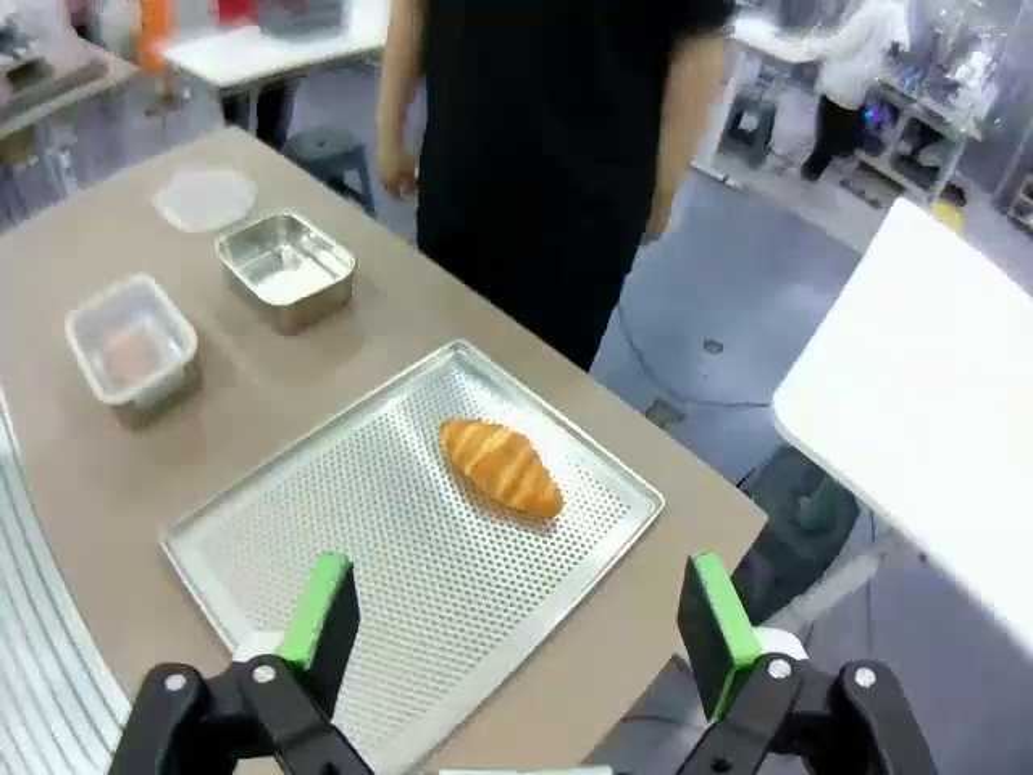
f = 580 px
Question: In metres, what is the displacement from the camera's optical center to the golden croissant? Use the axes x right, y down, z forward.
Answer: (-0.023, 0.052, 0.540)

